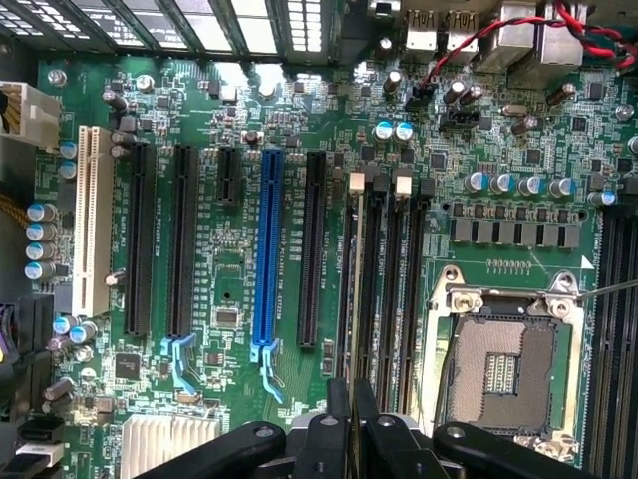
Operator: From this vantage point, how far off is the surface at [337, 223] in millimeters? Roughly is fine.
Robot: 189
Operator: Say the depth of the surface at [597, 37]. [millimeters] Roughly is fine.
Robot: 176
Operator: Tell me the distance between the camera and the surface at [239, 415]. [millimeters] Roughly is fine.
Robot: 193
Operator: Work out how far the surface at [497, 247] is from the camera's viewpoint. [millimeters] Roughly is fine.
Robot: 189
Operator: What distance separates the surface at [469, 256] from the camera in millimeters? Roughly is fine.
Robot: 189
Operator: How far from the surface at [374, 323] is the surface at [469, 256] in millimeters? Roughly is fine.
Robot: 56
Operator: Is the surface at [374, 323] less than 140 millimeters out from the lens? True or false?
Robot: False
Operator: So is the surface at [125, 312] further from the camera than 300 millimeters, would you say? True or false?
Robot: False
